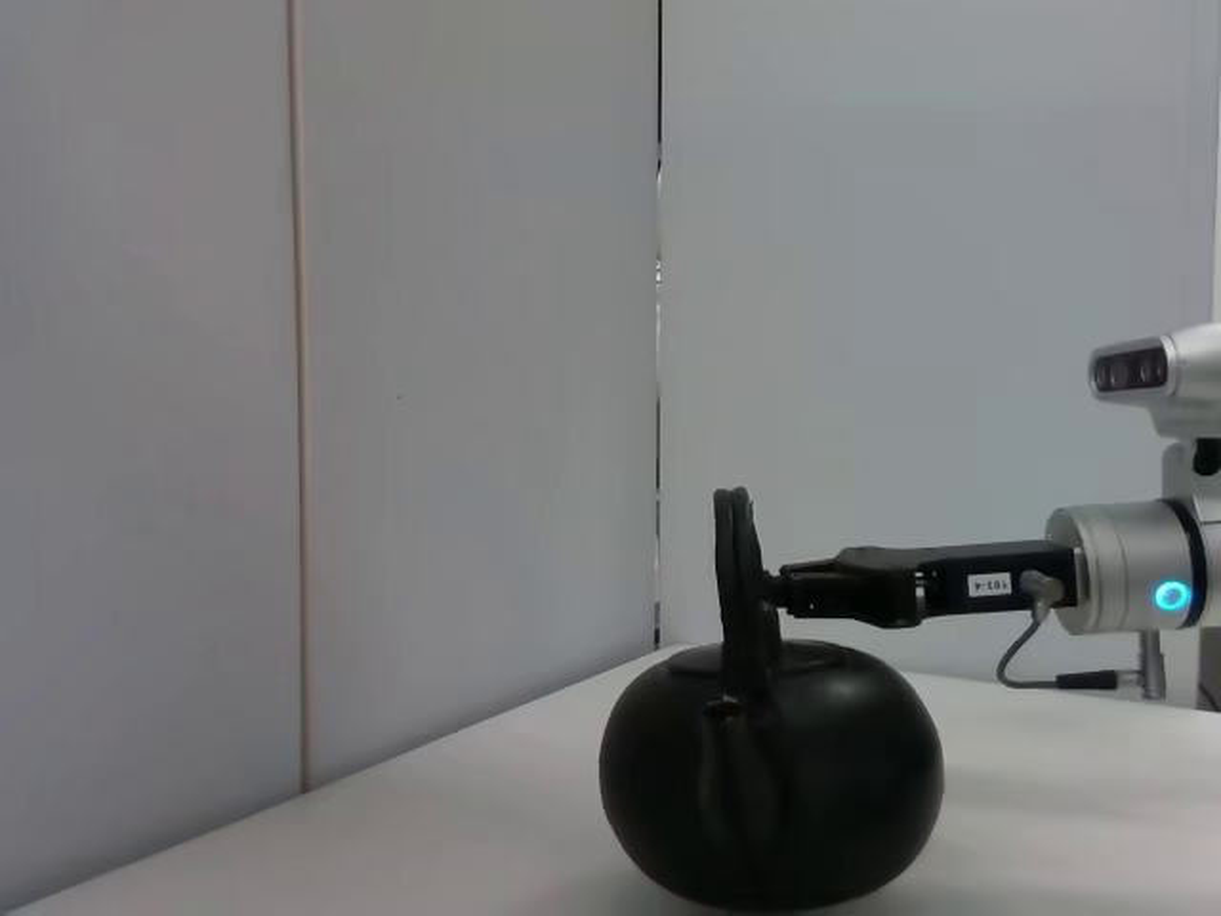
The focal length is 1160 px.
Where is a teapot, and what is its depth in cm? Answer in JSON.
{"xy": [769, 764], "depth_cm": 41.8}
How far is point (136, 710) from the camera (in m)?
0.529
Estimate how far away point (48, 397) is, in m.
0.483
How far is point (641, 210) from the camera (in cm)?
92.2
